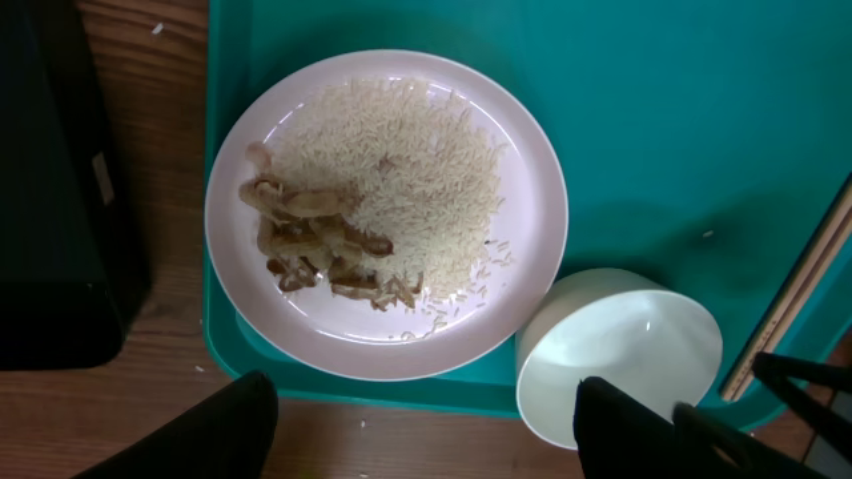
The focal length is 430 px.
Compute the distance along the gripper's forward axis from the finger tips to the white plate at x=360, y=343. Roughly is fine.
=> 0.14 m
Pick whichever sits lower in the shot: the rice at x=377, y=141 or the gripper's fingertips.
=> the gripper's fingertips
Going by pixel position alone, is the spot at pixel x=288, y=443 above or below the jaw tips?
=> below
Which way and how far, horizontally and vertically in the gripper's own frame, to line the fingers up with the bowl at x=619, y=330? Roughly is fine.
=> right 0.13 m and down 0.11 m
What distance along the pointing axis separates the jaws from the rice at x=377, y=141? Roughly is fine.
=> 0.14 m
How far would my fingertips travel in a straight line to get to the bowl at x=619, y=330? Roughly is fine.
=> 0.23 m
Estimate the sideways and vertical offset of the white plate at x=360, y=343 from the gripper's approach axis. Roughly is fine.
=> left 0.04 m and down 0.10 m
